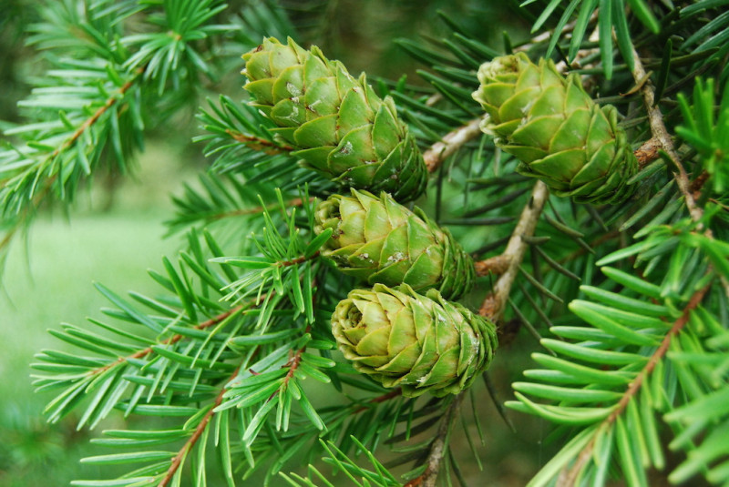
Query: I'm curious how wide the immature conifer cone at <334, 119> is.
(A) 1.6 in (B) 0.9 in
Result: B
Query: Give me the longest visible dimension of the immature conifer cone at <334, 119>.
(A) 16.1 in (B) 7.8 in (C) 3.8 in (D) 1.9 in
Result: D
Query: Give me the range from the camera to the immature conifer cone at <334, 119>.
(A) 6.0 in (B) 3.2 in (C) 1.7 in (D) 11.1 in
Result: A
